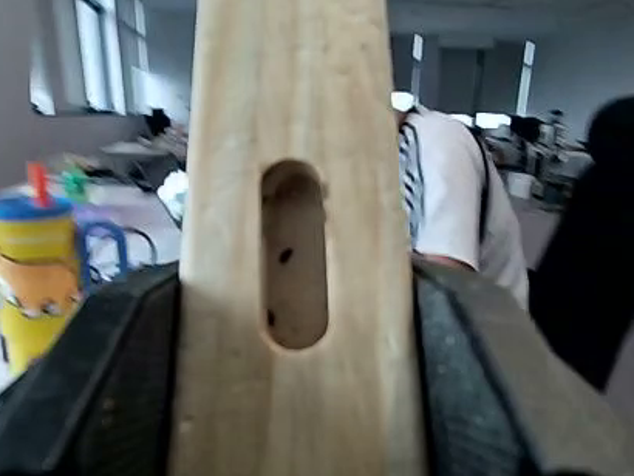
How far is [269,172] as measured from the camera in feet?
0.274

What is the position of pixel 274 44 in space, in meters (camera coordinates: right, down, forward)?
(-0.008, -0.036, 0.089)

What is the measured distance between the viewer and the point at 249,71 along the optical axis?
8.7 centimetres

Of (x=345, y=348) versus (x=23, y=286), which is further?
(x=23, y=286)

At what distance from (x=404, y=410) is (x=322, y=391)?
0.041 ft

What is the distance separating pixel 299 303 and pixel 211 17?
0.187ft

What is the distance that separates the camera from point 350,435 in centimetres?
7.0

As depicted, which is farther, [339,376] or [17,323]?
[17,323]

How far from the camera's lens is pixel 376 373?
0.238 feet

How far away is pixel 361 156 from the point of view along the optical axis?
8.5 cm

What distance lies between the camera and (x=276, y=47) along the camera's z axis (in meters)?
0.089

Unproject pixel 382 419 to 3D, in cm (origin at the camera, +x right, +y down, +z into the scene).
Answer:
(1.0, 2.8, 7.1)

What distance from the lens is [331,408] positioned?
0.071 meters

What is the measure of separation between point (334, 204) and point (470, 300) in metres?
0.027

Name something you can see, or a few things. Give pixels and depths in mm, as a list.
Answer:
- upright wooden leg (291, 95): 86 mm

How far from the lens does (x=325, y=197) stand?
82mm

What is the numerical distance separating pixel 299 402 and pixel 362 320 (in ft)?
0.053

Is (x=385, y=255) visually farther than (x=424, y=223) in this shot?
No
